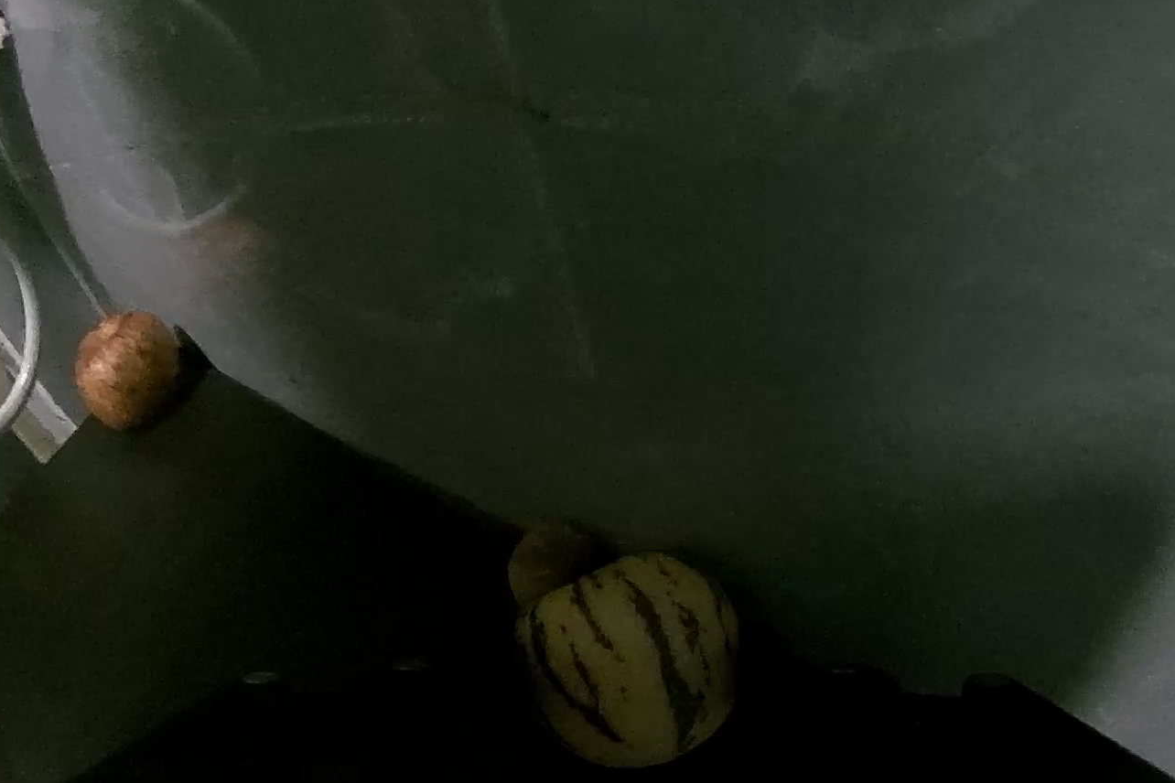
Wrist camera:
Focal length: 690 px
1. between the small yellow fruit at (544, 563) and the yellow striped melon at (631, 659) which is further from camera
The small yellow fruit.
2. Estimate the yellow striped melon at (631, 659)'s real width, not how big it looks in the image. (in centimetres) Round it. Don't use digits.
Four centimetres.
